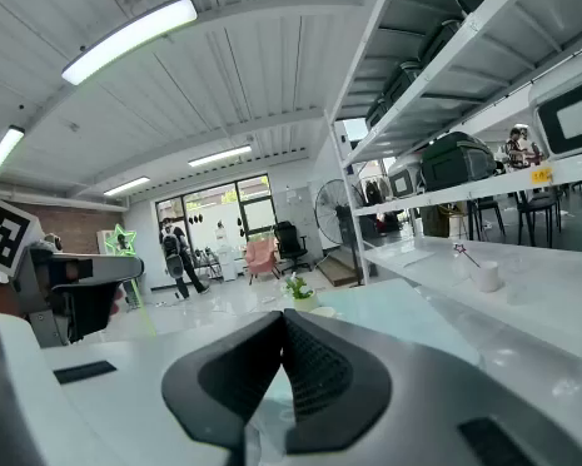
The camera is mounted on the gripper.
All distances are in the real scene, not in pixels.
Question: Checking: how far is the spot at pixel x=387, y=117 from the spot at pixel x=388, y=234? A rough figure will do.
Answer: 423 cm

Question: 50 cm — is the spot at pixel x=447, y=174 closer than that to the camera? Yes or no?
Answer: no

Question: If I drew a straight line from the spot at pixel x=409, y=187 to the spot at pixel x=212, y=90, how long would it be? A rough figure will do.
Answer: 251 cm

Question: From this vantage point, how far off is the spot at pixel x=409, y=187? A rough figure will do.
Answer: 98 cm

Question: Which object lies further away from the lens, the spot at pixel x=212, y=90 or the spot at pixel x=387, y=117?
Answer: the spot at pixel x=212, y=90

